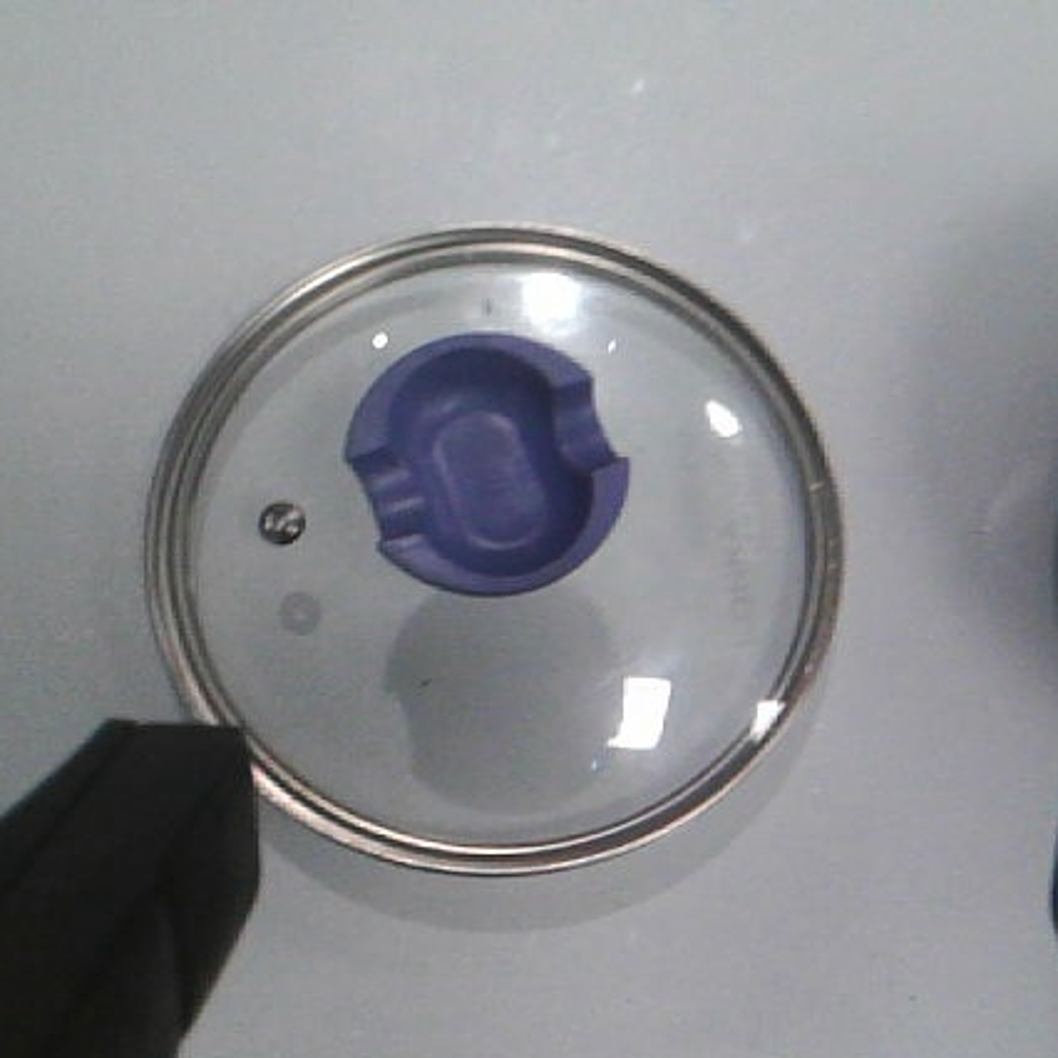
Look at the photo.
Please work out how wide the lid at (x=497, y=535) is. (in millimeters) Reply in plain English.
The real width of the lid at (x=497, y=535) is roughly 173 mm.
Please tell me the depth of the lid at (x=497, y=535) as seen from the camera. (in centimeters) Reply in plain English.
The estimated depth of the lid at (x=497, y=535) from the camera is 26.2 cm.
